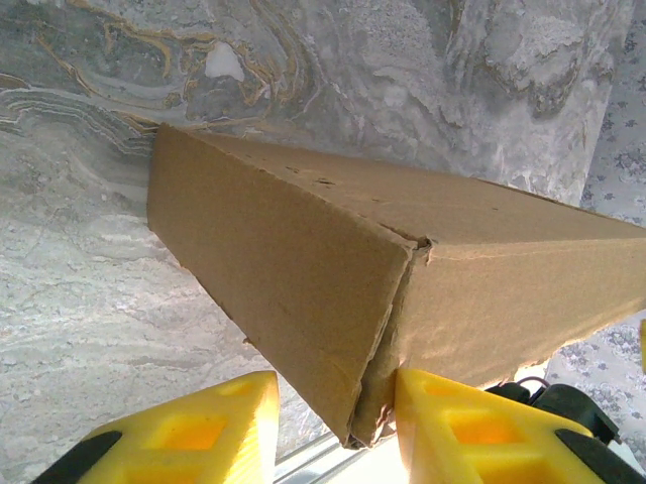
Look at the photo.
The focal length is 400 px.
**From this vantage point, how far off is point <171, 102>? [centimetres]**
19.1 centimetres

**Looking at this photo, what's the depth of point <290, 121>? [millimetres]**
237 millimetres

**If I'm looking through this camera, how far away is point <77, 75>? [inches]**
6.5 inches

